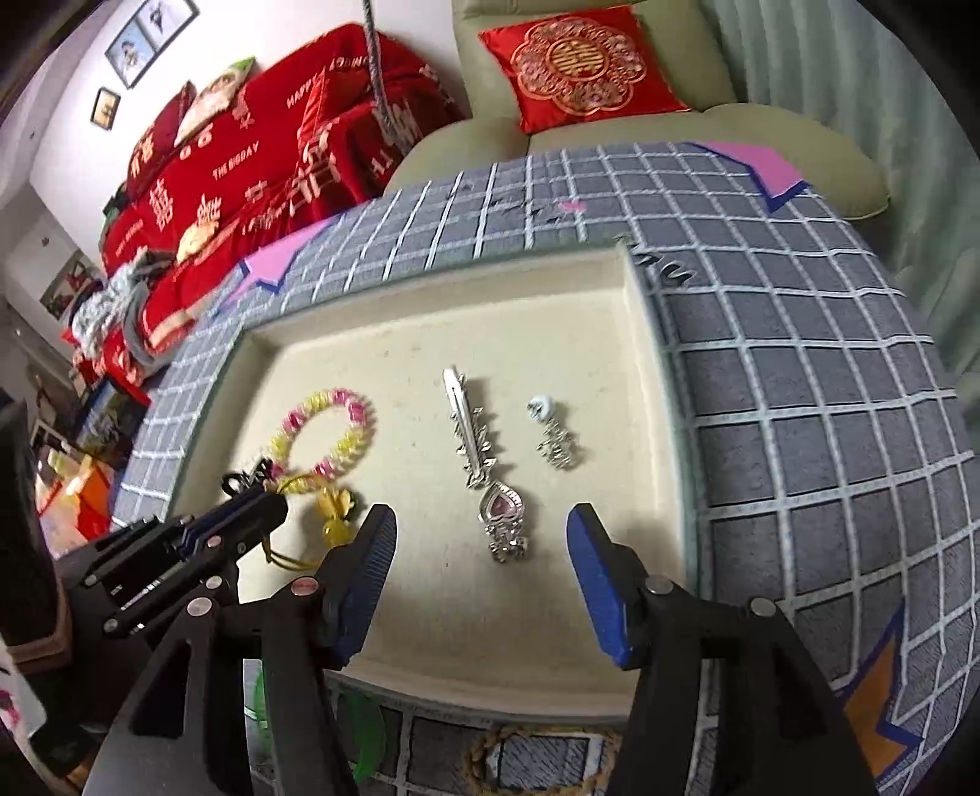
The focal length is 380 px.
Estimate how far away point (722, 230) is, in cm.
20.4
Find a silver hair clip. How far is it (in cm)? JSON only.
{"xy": [501, 507], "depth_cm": 15.4}
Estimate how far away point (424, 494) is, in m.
0.171
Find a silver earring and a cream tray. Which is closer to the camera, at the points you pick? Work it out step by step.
Silver earring: at (559, 446), depth ≈ 16.1 cm
Cream tray: at (471, 631), depth ≈ 13.4 cm
Compare the depths: 13.4 < 16.1
Closer: cream tray
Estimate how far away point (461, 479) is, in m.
0.169
